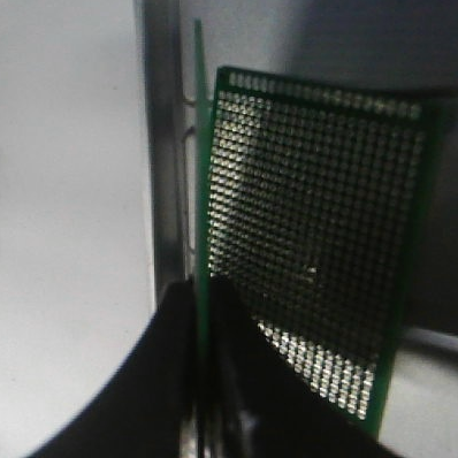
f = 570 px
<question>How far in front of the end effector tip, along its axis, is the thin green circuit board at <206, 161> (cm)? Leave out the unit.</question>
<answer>3.3</answer>
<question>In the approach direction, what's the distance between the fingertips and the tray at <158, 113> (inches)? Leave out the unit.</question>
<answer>2.5</answer>
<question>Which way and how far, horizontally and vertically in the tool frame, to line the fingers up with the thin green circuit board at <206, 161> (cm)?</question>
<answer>0.1 to the right and 2.4 up</answer>
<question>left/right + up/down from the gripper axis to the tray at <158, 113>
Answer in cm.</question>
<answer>1.2 to the left and 2.8 up</answer>
